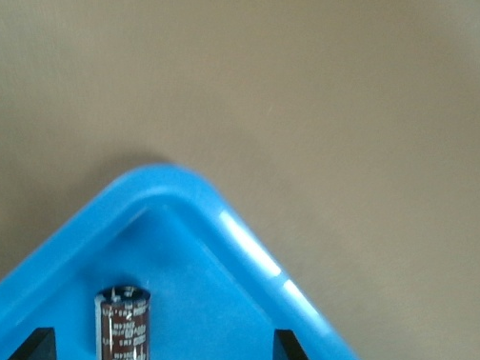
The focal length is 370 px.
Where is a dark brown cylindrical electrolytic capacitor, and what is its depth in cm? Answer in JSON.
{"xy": [123, 334], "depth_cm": 19.3}
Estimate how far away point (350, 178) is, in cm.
22.9
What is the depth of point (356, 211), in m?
0.233
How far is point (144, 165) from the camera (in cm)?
20.9
